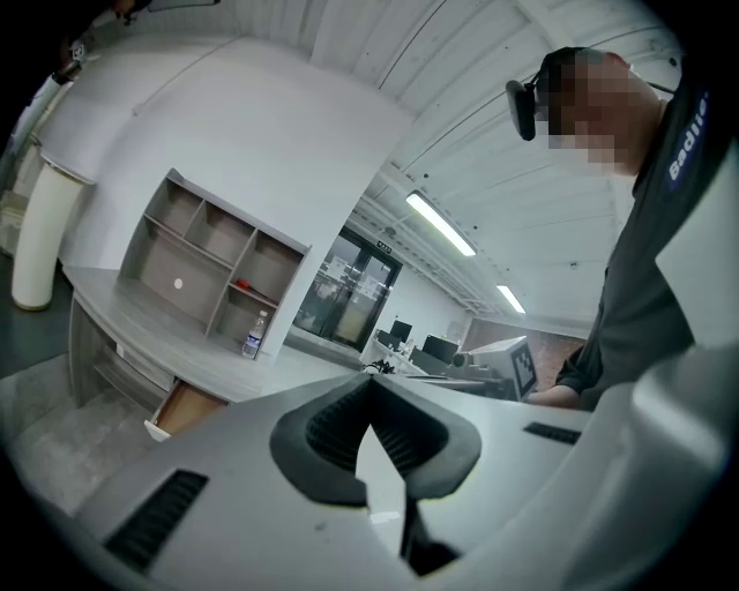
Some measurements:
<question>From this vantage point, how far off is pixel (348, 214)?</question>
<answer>approx. 37.4 in</answer>
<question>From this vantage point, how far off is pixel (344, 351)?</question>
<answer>approx. 141.9 in</answer>
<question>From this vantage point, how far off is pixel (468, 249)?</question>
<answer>approx. 80.0 in</answer>
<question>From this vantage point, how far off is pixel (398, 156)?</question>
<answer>approx. 65.6 in</answer>
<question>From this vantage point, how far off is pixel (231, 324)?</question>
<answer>approx. 28.8 in</answer>
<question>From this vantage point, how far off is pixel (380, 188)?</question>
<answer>approx. 88.2 in</answer>
